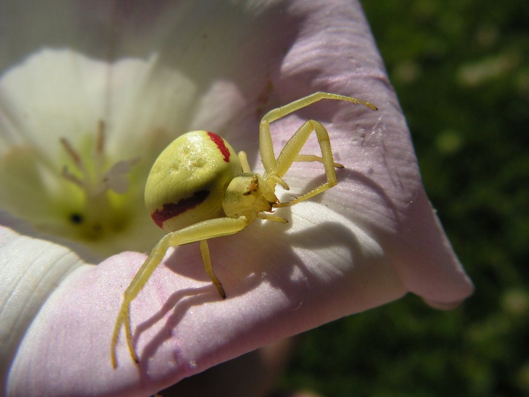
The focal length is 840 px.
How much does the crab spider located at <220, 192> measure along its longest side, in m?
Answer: 0.022 m
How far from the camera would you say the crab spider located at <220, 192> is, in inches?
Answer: 2.2 in
